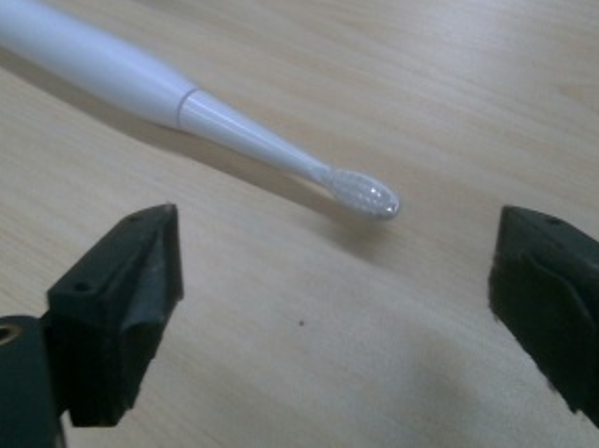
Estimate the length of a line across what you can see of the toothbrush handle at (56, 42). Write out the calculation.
True size ≈ 2.4 cm
Endpoints: (45, 67), (70, 14)
Size in pixels = sqrt((70 - 45)^2 + (67 - 14)^2) = 59 px
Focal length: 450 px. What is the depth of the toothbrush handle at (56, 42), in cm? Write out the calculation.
Distance from the camera = focal length * true size / size in pixels = 450 * 2.4 / 59 = 18.3 cm
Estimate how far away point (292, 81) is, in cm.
18.6
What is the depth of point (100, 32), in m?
0.178
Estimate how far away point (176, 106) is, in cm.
15.8
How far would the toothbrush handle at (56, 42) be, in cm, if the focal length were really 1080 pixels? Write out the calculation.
Distance from the camera = focal length * true size / size in pixels = 1080 * 2.4 / 59 = 43.9 cm
